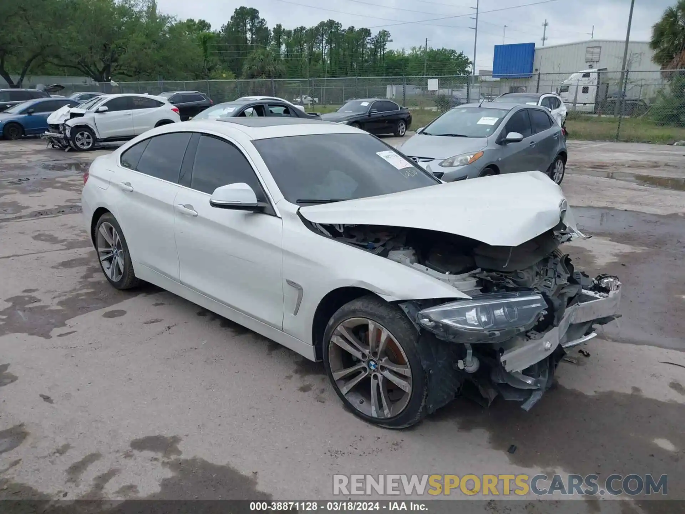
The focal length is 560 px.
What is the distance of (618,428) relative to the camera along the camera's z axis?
3312 mm

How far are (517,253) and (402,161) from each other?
5.33 feet

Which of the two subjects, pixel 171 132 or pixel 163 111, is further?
pixel 163 111

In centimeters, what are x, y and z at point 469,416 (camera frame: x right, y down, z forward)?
(79, 99, 344)

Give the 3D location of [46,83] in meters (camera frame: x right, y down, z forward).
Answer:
(-24.79, -14.55, 46.59)

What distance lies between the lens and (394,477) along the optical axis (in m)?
2.93

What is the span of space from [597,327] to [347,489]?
2291mm

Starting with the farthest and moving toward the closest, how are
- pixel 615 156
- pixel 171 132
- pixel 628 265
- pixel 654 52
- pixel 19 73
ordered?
pixel 19 73, pixel 654 52, pixel 615 156, pixel 628 265, pixel 171 132

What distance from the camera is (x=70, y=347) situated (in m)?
4.32

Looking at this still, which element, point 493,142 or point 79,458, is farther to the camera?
point 493,142

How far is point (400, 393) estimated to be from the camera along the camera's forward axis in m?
3.33

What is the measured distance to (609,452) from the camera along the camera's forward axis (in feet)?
10.2

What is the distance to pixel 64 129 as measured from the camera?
55.8ft

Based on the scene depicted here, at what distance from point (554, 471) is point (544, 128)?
27.4 ft

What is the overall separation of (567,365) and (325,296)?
1.93 metres

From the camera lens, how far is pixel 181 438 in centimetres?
322

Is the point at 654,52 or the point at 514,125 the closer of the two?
the point at 514,125

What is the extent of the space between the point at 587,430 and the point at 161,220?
346 centimetres

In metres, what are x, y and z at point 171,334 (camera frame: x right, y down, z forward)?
(-1.40, 0.63, 4.53)

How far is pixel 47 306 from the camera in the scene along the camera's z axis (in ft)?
16.7

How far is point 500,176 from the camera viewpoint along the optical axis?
4.36 metres

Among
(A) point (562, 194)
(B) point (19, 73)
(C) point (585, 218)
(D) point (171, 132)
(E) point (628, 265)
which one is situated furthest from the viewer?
(B) point (19, 73)

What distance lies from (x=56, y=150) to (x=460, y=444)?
18.4 meters
